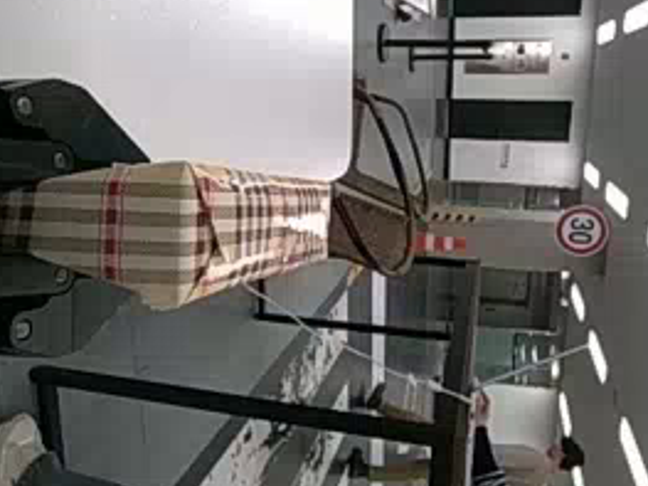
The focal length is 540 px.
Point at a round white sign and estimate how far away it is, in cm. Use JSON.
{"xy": [585, 225], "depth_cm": 473.1}
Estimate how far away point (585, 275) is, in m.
8.268
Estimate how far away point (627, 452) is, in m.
6.012
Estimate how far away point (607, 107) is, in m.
8.467
